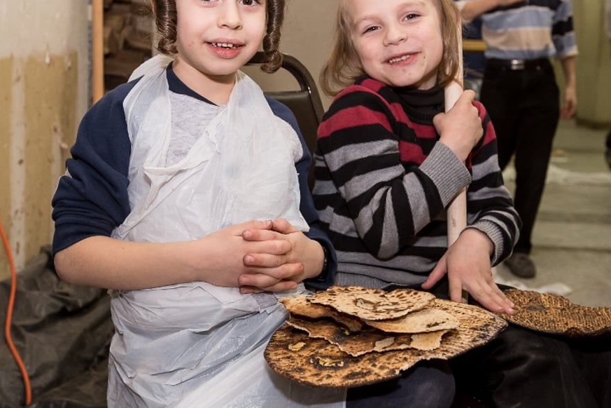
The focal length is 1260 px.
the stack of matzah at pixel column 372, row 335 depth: 6.4 feet.
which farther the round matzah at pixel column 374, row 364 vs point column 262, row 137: Point column 262, row 137.
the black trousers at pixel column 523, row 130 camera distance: 14.0 feet.
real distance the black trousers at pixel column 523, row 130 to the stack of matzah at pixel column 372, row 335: 7.9 feet.
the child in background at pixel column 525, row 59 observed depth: 13.6 feet.
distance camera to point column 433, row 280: 7.5 feet.
